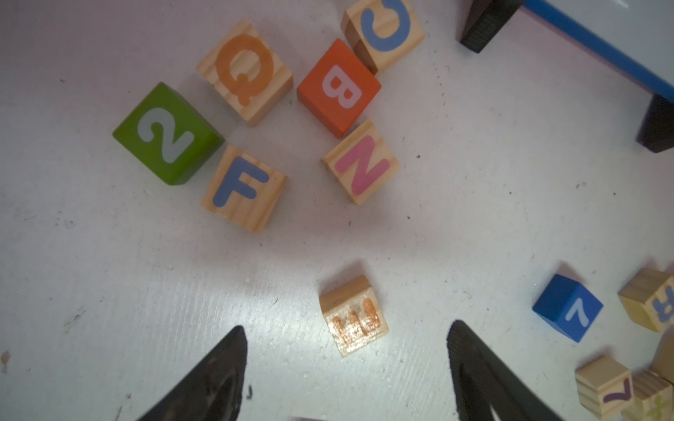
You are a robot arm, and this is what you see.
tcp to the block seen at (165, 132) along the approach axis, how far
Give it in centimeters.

Looks like 4.2 centimeters.

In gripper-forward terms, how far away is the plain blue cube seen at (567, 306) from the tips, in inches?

About 1.8 inches along the axis.

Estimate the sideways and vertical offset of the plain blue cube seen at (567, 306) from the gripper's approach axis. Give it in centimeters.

The alignment correction needed for the plain blue cube seen at (567, 306) in the gripper's frame is 14.9 centimeters right and 3.5 centimeters down.

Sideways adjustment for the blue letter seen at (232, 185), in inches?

1.9 inches left to line up with the blue letter seen at (232, 185).

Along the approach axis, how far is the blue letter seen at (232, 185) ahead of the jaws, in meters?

Roughly 0.039 meters ahead of the tips.

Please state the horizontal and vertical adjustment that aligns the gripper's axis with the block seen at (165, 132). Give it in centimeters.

To center the block seen at (165, 132) on the tool axis, the gripper moves 7.4 centimeters left and 6.9 centimeters up.

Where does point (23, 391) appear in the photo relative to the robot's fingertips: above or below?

Point (23, 391) appears below the robot's fingertips in the photo.

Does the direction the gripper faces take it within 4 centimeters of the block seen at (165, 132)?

No.

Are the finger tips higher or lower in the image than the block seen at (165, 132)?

In the image, the finger tips appear lower than the block seen at (165, 132).

